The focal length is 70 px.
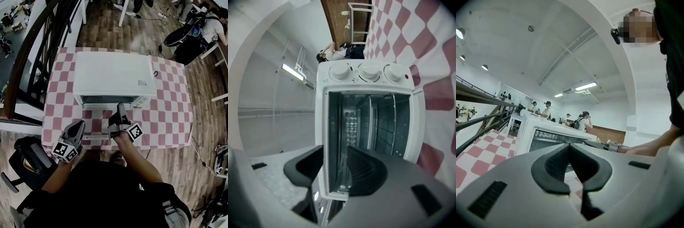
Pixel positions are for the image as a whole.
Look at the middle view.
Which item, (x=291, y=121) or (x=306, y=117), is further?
(x=306, y=117)

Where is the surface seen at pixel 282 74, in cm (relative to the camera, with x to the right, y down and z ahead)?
(-238.3, -163.8, 192.6)

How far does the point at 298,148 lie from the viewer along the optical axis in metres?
3.095

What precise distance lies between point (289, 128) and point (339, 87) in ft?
11.668

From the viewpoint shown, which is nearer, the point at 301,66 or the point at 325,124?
the point at 325,124

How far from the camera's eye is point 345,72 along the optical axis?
12.4 cm

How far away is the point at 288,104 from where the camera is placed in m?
2.519

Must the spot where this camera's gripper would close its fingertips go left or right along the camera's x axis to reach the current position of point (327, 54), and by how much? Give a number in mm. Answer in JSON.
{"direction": "left", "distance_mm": 252}

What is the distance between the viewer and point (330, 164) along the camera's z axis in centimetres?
16.2

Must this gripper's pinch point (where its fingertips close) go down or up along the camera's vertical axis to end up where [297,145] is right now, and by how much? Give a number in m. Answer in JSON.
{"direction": "down", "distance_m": 1.735}

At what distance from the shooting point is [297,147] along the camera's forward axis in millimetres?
3064

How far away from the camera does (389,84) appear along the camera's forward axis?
0.413 ft

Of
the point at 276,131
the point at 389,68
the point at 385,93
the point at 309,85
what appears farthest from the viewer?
the point at 309,85

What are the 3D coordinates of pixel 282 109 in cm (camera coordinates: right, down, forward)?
(-239.3, -17.3, 211.6)

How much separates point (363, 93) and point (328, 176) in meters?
0.248

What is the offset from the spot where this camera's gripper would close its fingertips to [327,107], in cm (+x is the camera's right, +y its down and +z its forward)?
(-1.8, -6.7, 4.4)

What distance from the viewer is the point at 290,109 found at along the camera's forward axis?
99.99 inches

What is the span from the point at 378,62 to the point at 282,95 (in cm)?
329.6

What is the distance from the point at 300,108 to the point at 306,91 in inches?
50.21

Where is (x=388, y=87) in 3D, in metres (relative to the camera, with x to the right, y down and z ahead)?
(0.104, -0.059, 0.129)

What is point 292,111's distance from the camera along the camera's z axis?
280.3 cm

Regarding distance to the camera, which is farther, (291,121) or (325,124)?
(291,121)

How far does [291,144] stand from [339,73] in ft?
12.803

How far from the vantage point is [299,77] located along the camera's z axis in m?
2.379

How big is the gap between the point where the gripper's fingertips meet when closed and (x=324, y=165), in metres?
0.088

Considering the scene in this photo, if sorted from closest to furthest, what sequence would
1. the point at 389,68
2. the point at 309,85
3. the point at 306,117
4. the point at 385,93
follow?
the point at 389,68
the point at 385,93
the point at 309,85
the point at 306,117

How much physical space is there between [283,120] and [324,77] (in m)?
3.275
